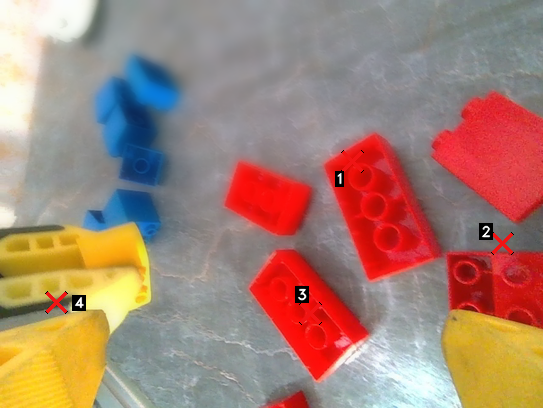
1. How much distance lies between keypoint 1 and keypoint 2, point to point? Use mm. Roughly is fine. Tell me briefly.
Close to 76mm.
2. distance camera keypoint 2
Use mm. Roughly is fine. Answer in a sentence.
It's 141mm away.
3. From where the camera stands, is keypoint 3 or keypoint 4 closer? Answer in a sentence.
Pretty sure it's keypoint 4.
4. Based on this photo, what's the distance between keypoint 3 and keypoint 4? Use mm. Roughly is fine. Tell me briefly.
Around 120mm.
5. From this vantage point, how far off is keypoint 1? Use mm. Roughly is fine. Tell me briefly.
Looks like 171mm.
